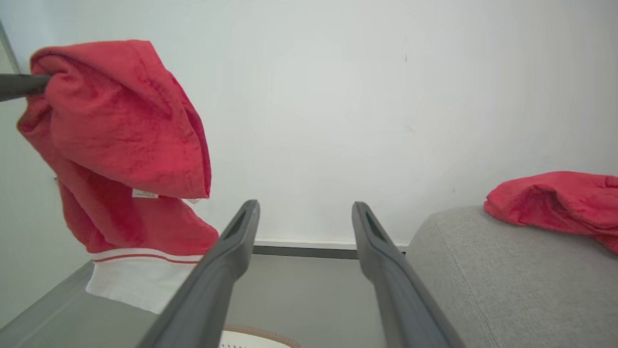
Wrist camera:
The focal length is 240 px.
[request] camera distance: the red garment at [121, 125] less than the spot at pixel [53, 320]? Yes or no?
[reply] yes
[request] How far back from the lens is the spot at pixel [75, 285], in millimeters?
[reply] 754 millimeters
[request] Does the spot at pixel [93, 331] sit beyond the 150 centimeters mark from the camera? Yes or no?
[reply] no
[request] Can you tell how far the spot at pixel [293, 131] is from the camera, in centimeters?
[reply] 65.8 centimeters
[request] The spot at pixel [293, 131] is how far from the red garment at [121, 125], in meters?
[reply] 0.489 meters
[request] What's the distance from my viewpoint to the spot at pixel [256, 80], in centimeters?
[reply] 61.8 centimeters
